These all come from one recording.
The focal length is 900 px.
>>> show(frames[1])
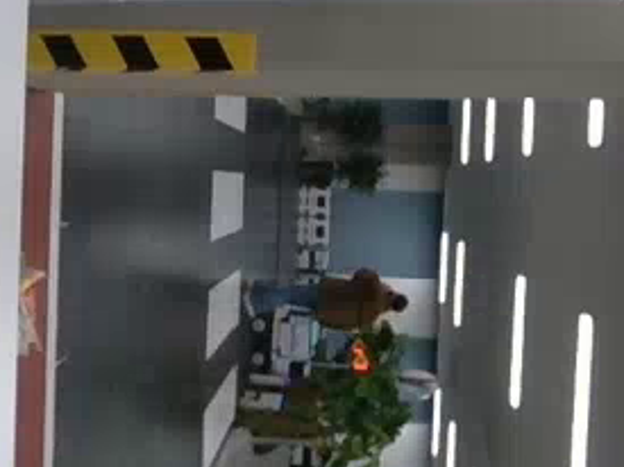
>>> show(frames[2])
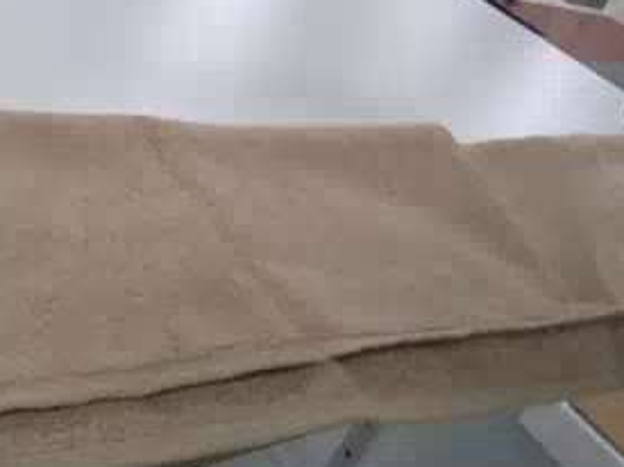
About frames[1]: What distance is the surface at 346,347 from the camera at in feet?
Estimated at 34 feet.
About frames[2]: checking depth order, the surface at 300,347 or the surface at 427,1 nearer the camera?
The surface at 300,347 is closest.
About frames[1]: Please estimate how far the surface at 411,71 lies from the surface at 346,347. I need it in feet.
Somewhere around 27 feet.
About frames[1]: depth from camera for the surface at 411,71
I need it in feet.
Around 7 feet.
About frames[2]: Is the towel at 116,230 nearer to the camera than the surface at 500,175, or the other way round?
The nearer one is the towel at 116,230.
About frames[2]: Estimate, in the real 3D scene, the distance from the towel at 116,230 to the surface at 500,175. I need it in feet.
Around 1 foot, point to point.
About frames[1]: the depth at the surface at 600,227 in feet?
21 feet from the camera.
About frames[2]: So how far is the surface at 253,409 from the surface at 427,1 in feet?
2 feet
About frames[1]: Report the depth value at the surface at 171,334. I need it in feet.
Somewhere near 18 feet.
